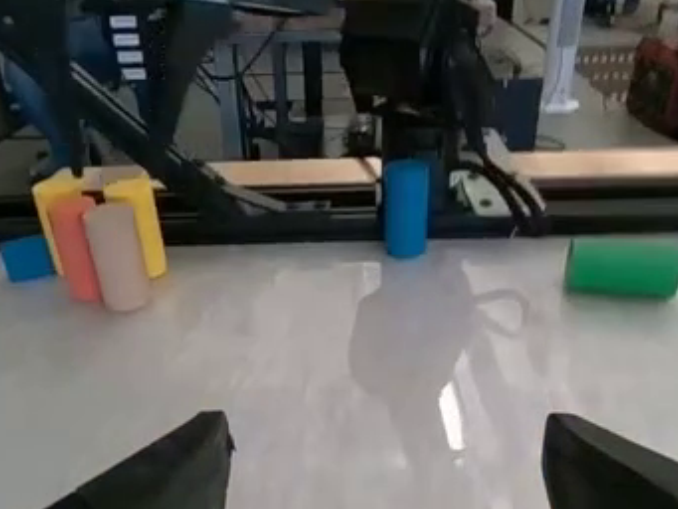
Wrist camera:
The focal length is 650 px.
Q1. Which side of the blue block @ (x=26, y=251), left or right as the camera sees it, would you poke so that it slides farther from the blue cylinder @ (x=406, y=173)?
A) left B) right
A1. B

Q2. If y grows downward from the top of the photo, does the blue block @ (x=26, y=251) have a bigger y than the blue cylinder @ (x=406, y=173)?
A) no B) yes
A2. B

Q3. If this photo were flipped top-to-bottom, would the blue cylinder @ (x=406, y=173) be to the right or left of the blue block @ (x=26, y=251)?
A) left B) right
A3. B

